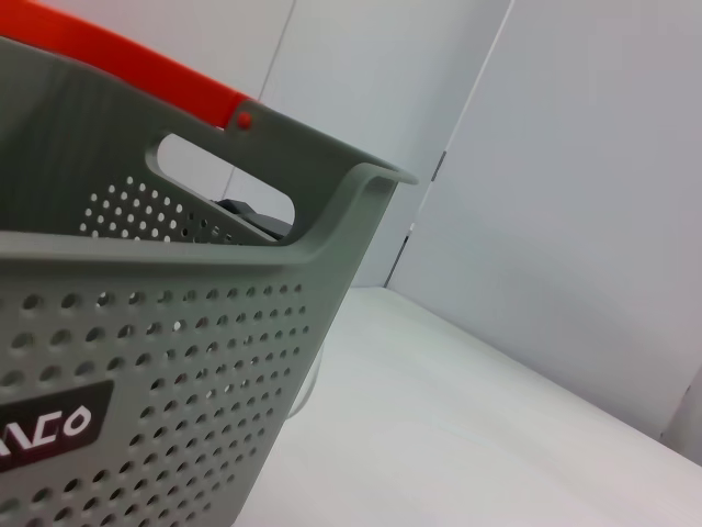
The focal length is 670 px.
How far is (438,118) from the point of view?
868mm

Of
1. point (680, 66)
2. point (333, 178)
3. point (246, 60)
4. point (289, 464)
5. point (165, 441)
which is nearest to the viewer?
point (165, 441)

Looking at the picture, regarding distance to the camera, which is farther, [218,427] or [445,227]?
[445,227]

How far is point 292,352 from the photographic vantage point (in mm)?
277

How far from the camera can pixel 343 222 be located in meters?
0.245

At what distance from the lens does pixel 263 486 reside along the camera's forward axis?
368 mm

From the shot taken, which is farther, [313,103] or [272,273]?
[313,103]

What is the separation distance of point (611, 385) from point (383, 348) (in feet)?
1.063

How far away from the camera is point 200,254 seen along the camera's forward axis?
7.35 inches

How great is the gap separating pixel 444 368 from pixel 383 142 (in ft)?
0.891

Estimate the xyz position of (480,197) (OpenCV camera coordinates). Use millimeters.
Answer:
(182, -93, 887)

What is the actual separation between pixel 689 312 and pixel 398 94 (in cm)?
42.0

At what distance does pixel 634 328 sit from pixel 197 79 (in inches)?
24.99

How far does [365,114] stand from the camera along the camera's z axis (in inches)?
28.60

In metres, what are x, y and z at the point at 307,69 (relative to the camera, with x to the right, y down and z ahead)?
(-0.033, -0.182, 0.619)

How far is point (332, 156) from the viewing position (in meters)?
0.333

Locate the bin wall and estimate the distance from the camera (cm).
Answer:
(166, 362), 20.7 cm

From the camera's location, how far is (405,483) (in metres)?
0.434
